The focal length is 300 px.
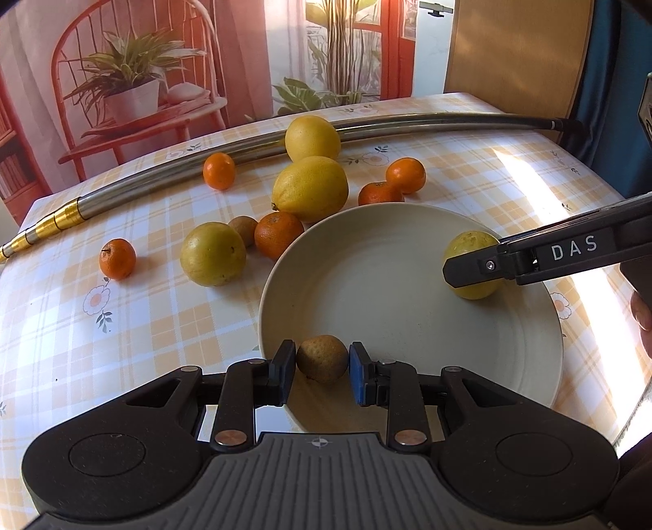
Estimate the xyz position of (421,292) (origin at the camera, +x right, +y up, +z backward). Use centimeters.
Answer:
(7.1, -1.1, -20.4)

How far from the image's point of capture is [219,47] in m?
0.508

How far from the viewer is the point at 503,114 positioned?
39.3 cm

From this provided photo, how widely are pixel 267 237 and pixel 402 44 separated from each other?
732 mm

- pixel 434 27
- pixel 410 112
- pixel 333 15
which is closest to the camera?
pixel 410 112

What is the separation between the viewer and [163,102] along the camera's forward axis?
0.554 metres

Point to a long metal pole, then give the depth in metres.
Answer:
[408, 124], 0.355 metres

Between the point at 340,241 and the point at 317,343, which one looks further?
the point at 340,241

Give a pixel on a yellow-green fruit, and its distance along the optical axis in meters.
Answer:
(213,254), 0.190 meters

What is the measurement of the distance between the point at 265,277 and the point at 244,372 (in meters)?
0.134

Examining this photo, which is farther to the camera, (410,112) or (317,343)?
(410,112)

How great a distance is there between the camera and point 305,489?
4.6cm

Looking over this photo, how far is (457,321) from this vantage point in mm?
189

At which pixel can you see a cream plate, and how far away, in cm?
(387, 285), 20.9 cm

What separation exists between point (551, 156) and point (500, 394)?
487 mm

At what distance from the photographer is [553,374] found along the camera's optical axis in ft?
0.454

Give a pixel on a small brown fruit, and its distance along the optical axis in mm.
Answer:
(322, 358), 139 mm

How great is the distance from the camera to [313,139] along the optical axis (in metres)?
0.275

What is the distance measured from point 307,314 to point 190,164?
0.226 metres

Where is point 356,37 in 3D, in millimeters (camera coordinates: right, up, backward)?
(87, 573, -565)

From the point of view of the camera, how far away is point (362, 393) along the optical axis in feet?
0.343
